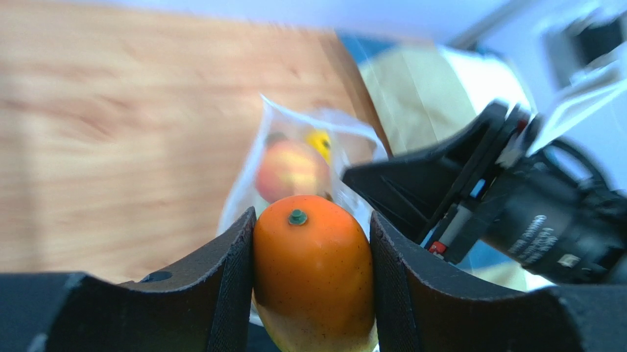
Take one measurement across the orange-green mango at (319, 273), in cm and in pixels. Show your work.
Physical size ≈ 4.6 cm
Endpoints: (253, 273), (373, 273)
Size in pixels = 373 - 253 = 120 px
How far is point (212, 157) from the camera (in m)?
0.412
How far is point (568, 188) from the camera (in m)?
0.174
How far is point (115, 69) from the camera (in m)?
0.379
